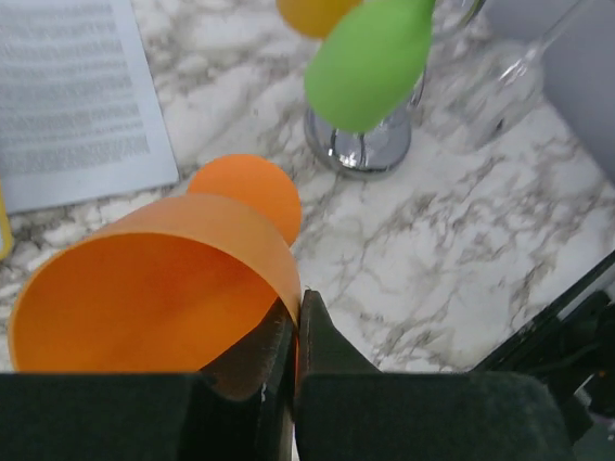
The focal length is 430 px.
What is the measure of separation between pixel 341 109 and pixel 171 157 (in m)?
0.25

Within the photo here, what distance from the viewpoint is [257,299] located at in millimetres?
180

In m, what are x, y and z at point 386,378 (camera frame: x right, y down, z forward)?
(0.006, 0.012, 0.033)

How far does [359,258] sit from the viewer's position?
521 mm

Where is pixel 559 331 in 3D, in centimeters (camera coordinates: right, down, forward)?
(33.2, 13.3, 54.2)

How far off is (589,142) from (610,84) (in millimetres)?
96

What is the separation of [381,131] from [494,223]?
0.20 metres

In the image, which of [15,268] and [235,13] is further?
[235,13]

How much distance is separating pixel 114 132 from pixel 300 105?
235 mm

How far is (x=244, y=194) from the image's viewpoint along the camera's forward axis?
0.27 m

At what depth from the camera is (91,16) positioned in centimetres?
55.1

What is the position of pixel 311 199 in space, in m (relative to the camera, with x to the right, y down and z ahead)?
(0.006, -0.039, 0.535)

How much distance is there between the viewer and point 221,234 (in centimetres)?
12.5

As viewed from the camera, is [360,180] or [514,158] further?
[514,158]

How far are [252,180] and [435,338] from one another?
1.136 feet

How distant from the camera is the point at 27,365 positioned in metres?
0.13

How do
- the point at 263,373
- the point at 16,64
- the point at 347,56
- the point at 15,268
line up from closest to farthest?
1. the point at 263,373
2. the point at 347,56
3. the point at 15,268
4. the point at 16,64

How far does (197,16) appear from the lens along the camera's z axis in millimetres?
592

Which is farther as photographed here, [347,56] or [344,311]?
[344,311]

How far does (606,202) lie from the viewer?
25.47 inches

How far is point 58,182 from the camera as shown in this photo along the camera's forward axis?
469mm

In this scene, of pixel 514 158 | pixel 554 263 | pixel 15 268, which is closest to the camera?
pixel 15 268

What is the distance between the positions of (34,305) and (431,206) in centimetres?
51.1
